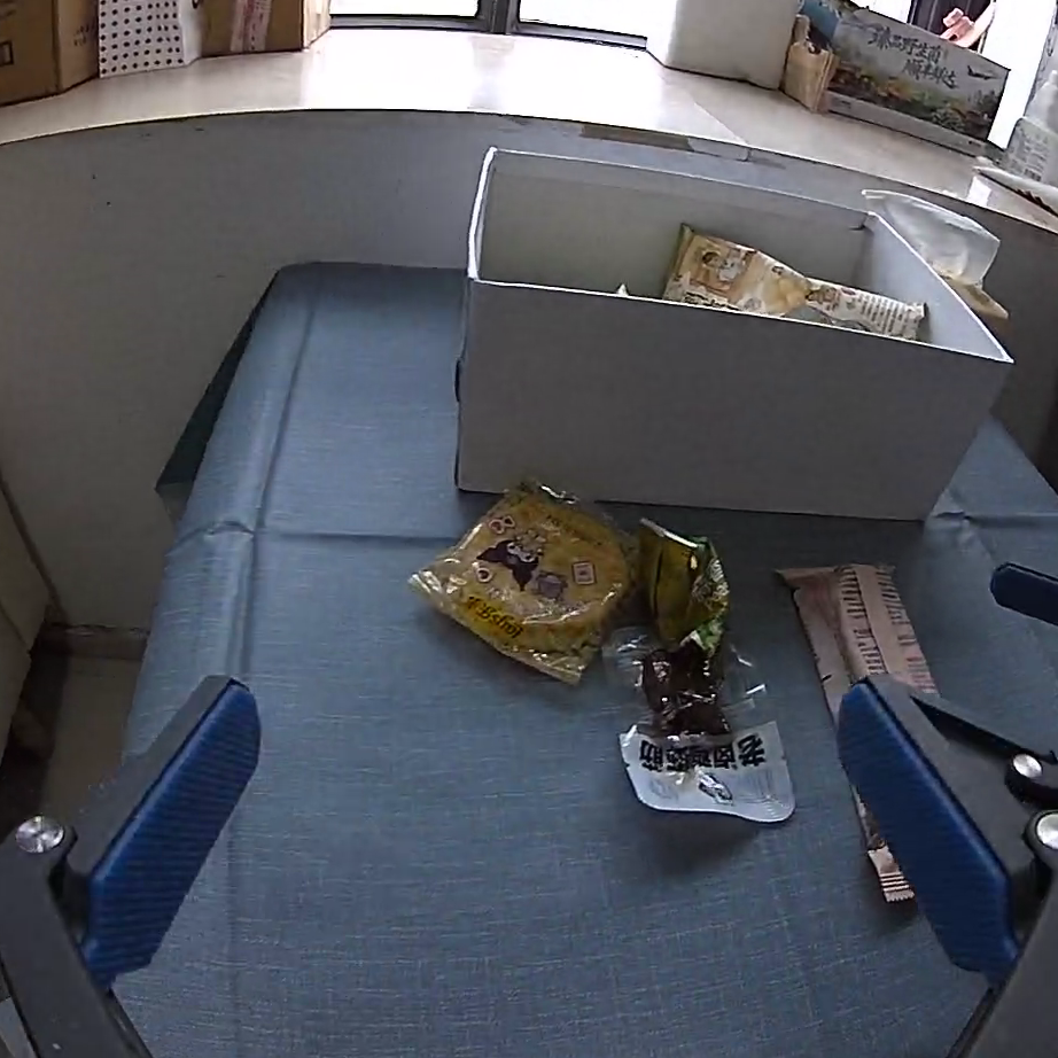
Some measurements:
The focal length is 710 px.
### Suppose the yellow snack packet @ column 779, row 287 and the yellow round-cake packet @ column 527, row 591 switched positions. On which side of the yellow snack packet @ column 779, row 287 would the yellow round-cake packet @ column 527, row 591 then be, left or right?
right

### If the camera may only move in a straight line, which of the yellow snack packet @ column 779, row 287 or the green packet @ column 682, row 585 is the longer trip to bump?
the yellow snack packet

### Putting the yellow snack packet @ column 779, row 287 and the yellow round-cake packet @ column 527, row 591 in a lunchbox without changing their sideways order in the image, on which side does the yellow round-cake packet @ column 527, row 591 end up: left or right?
left

